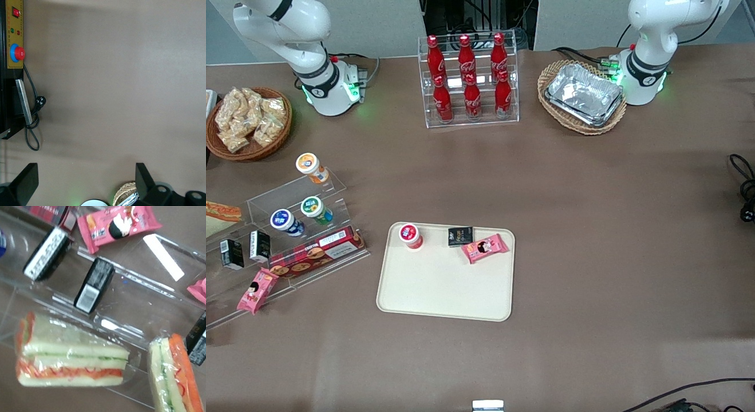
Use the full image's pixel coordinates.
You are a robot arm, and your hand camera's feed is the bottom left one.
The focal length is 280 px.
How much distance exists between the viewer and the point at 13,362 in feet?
1.756

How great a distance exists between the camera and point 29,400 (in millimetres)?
540

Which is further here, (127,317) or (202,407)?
(127,317)

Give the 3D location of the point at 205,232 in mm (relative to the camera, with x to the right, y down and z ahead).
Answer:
(181, -134, 489)

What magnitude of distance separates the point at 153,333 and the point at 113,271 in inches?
7.32

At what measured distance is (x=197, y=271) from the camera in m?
0.495

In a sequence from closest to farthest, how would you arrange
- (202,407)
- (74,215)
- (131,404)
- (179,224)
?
(202,407) < (74,215) < (179,224) < (131,404)

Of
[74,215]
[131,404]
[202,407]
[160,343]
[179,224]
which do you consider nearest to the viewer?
[202,407]

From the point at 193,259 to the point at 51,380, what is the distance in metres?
0.342

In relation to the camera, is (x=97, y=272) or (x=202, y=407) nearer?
(x=202, y=407)

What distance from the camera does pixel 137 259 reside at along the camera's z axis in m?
0.501

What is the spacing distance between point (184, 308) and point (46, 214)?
28.1cm

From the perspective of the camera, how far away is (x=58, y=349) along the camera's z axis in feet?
0.923

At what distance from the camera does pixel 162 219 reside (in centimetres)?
49.2

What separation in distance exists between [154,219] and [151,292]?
0.126 metres

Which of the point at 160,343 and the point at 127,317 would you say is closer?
the point at 160,343

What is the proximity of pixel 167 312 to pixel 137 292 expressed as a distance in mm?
66

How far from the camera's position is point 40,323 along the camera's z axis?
0.312 metres

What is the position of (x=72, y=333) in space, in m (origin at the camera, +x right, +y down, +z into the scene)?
(-0.036, 0.028, 0.324)

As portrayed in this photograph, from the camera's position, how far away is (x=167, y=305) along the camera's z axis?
19.77 inches

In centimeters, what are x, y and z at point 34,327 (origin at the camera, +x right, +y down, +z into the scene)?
(-7.2, 2.0, 29.6)

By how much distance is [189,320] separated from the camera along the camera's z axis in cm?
50.1

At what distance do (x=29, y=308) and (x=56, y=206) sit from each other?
0.198m
